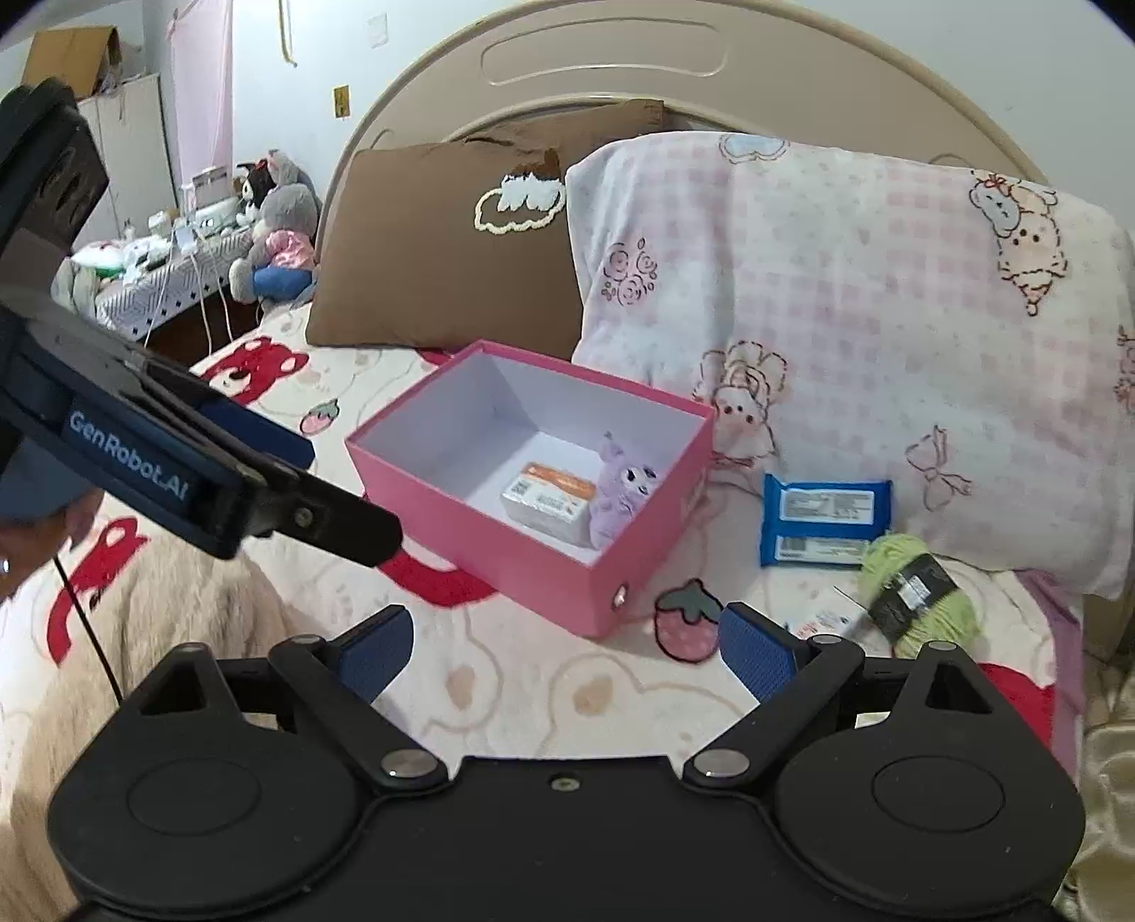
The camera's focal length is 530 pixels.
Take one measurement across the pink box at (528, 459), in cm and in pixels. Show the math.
Actual size ~ 23.0 cm
Edge pixels: (467, 571), (579, 367)
Apparent size = sqrt((579 - 467)**2 + (571 - 367)**2) = 233 px
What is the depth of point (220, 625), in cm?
29.1
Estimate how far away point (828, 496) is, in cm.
43.4
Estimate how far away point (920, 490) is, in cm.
40.5
